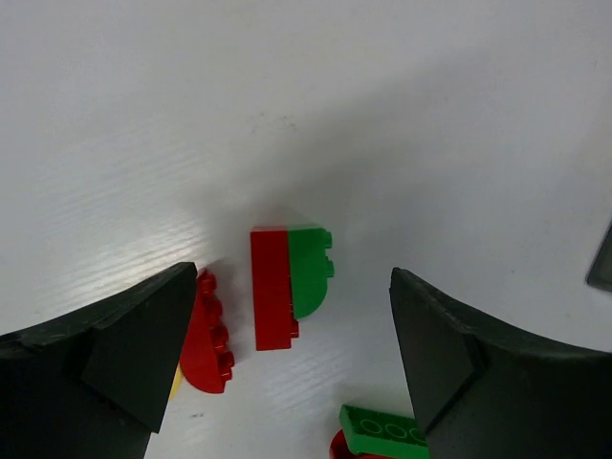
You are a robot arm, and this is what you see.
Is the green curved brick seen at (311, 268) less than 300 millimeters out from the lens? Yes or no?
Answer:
yes
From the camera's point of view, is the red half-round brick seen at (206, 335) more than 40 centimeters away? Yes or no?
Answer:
no
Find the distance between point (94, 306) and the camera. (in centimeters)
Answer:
9.8 centimeters
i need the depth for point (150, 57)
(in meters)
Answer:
0.210 meters
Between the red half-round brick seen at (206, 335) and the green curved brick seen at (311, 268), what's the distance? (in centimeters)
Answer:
6.5 centimeters
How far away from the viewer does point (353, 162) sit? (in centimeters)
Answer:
22.5 centimeters
